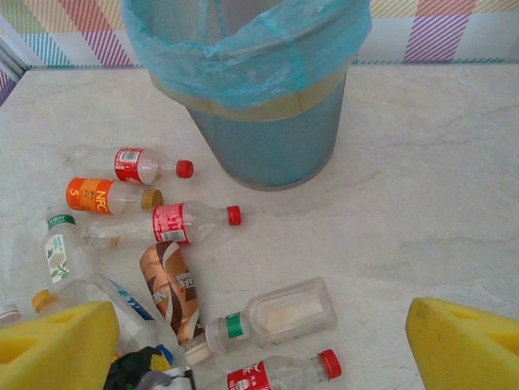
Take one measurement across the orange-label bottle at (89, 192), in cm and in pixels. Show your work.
Real span: about 5.2 cm
Opposite edges: (88, 211), (90, 179)
Apparent span = sqrt((90 - 88)^2 + (211 - 179)^2) = 32 px
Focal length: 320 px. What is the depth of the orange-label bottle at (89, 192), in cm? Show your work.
Depth = focal length * real span / apparent span = 320 * 5.2 / 32 = 52.0 cm
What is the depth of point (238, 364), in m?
0.412
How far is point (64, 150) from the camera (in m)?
0.655
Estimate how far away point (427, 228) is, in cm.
45.5
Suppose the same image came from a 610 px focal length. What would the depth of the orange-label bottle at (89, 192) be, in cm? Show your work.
Depth = focal length * real span / apparent span = 610 * 5.2 / 32 = 99.1 cm
